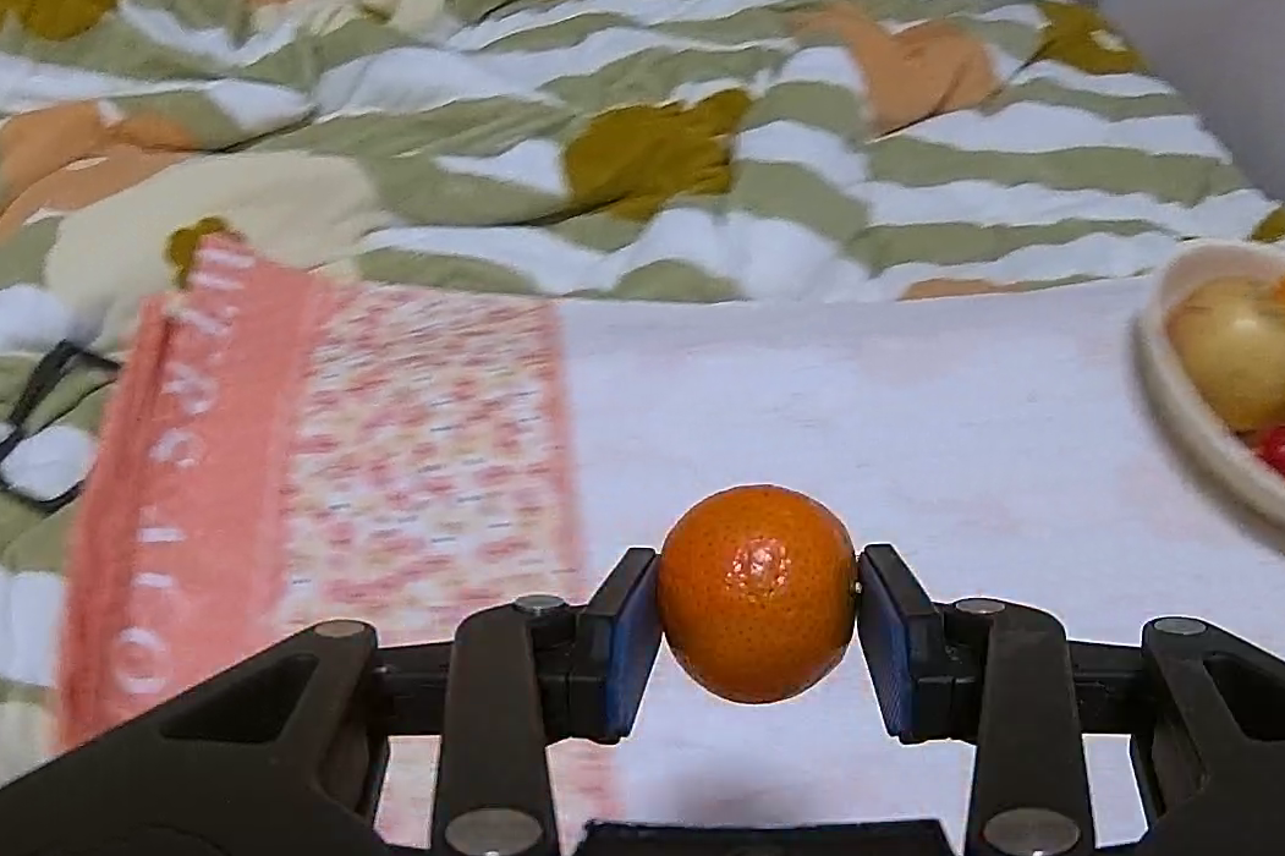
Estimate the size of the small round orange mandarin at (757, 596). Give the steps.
True size ≈ 3.5 cm
Edges: (757, 486), (757, 704)
Apparent size = 704 − 486 = 218 px
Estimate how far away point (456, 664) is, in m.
0.092
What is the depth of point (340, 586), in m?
0.284
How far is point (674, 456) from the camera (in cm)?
34.8
